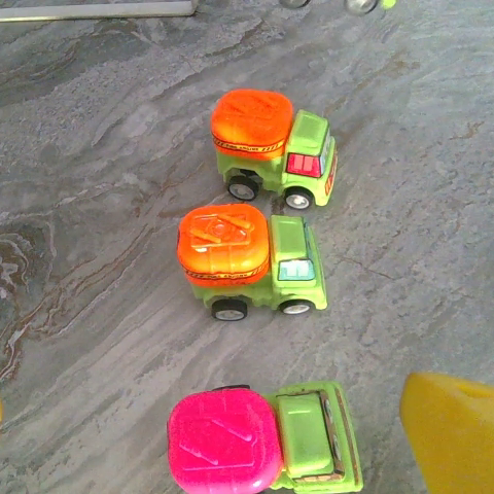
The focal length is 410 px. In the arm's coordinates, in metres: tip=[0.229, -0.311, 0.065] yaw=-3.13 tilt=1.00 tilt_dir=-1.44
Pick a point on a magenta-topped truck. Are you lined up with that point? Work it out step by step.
Magenta-topped truck: pixel (262, 440)
Spot straight below the gripper: (206, 410)
Error right in the picture ≈ 0.014 m
Error up in the picture ≈ -0.007 m
Picture right, in the arm's axes = (cos(yaw), sin(yaw)) = (cos(-3.13), sin(-3.13)) = (-1.000, -0.012)
Picture up, in the arm's axes = (-sin(yaw), cos(yaw)) = (0.012, -1.000)
Move = error right * picture right + error up * picture up = 0.014 * (-1.000, -0.012) + (-0.007) * (0.012, -1.000) = (-0.014, 0.007) m
Goal = tip + move = (0.229, -0.311) + (-0.014, 0.007) = (0.215, -0.304) m
Length of the move = sqrt((-0.014)^2 + 0.007^2) = 0.016 m
Lined up (within 0.02 m)? 0.016 < 0.02, so yes
